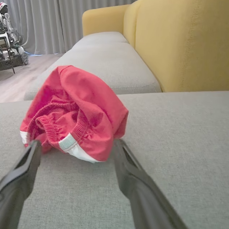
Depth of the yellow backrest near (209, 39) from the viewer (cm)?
58.6 cm
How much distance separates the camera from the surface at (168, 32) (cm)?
71.1 cm
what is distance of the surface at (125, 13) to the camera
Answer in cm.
252.0 cm
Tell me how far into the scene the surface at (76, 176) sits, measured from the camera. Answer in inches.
9.3 in
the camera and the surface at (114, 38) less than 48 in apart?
Nope
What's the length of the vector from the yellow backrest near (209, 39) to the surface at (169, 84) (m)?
0.178 m
